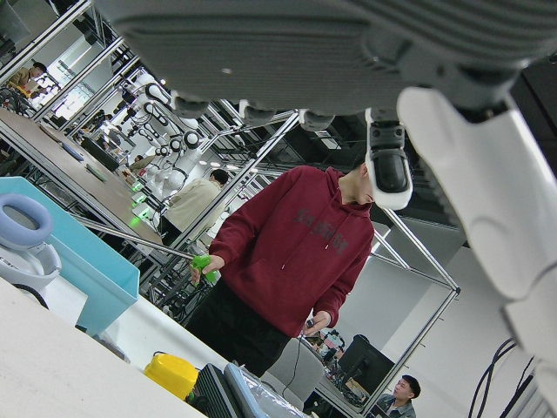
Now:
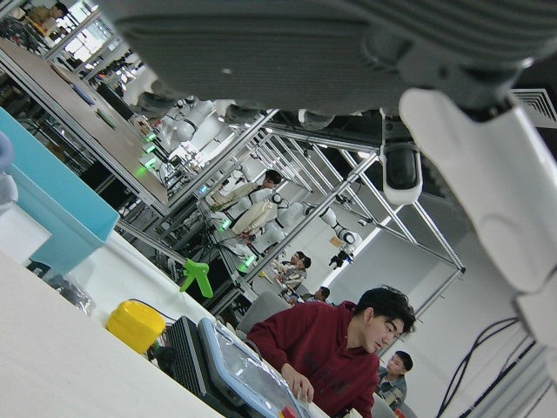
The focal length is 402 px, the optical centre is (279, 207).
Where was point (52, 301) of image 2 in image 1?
[110, 361]
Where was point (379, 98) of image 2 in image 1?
on the gripper
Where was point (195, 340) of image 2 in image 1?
[224, 386]
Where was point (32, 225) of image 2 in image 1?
[71, 289]
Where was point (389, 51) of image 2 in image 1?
on the gripper
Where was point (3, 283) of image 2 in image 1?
[70, 348]
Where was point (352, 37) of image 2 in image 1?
on the gripper
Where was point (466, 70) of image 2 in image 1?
on the gripper
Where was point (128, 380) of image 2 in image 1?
out of view
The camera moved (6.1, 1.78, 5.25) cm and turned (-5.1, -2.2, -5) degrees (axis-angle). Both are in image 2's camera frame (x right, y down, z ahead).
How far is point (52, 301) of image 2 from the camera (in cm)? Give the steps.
Same point in image 1: (110, 361)
Lens distortion: small
With the camera's turn undone = (110, 361) rotated by (5.1, 2.2, 5) degrees = (122, 305)
Disparity in x = 122 - 52 = 70 px
Pixels from centre = 122 - 279 = -157 px
Depth = (focal length * move right - pixels from centre * move ahead) / disparity = (402 * 6.1 - (-157) * 5.25) / 70 = (2452.2 - (-824.25)) / 70 = 3276.45 / 70 = 46.8 cm
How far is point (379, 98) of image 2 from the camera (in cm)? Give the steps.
Same point in image 1: it moves with the camera, so can't triangulate
Depth: about 9.5 cm
